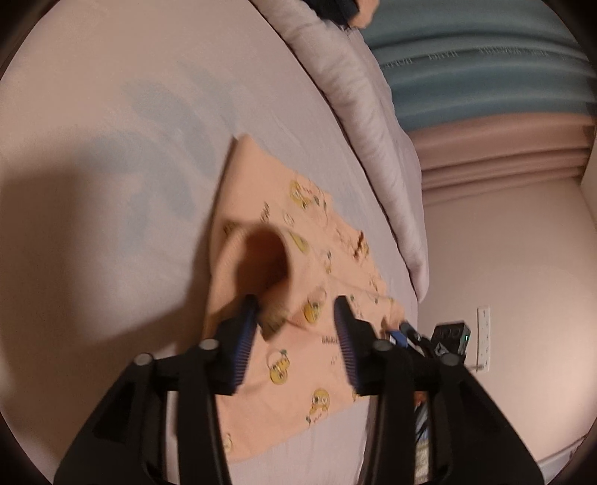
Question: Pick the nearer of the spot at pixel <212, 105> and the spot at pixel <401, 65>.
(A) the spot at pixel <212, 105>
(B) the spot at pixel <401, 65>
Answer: (A) the spot at pixel <212, 105>

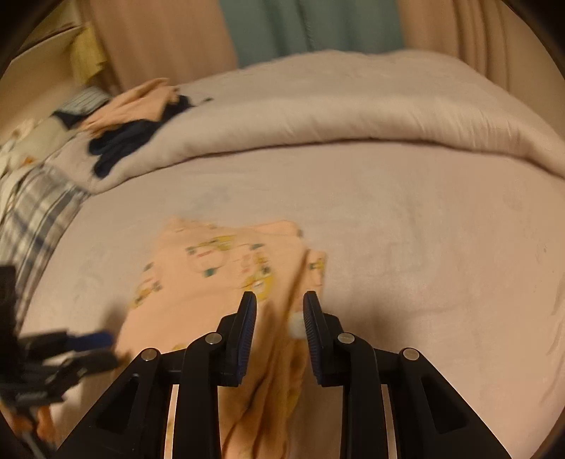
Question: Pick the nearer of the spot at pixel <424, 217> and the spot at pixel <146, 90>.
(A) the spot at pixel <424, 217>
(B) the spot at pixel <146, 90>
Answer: (A) the spot at pixel <424, 217>

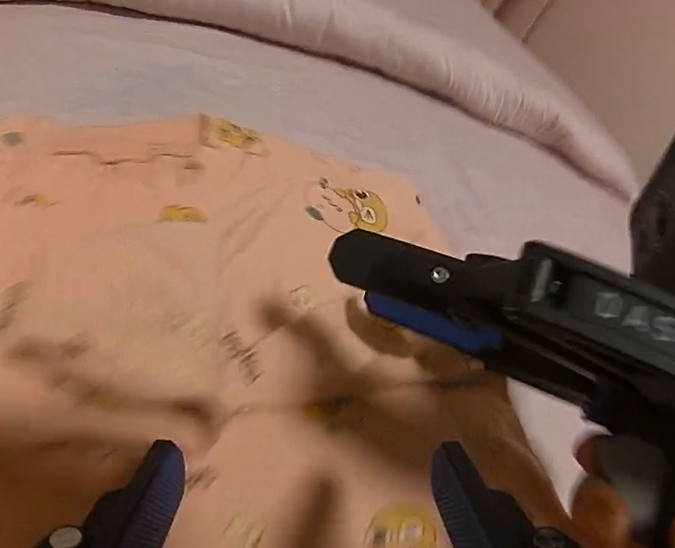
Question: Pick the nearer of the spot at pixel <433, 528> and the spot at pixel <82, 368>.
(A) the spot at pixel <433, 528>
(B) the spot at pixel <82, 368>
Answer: (B) the spot at pixel <82, 368>

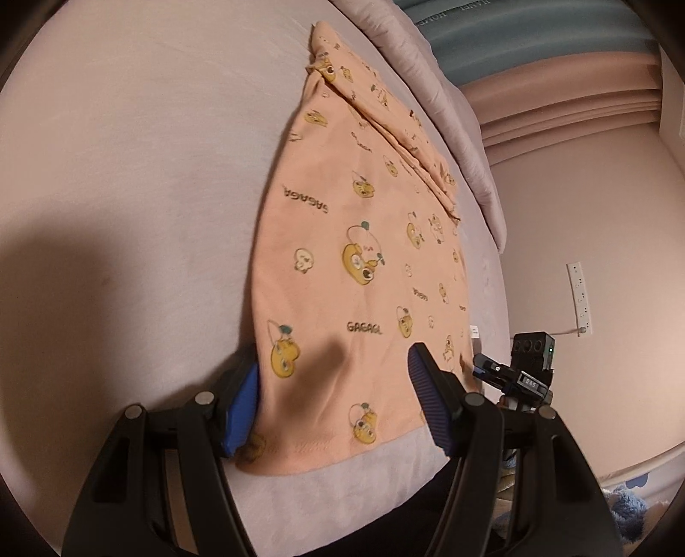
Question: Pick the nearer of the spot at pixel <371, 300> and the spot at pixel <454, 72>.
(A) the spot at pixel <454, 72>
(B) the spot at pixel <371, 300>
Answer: (B) the spot at pixel <371, 300>

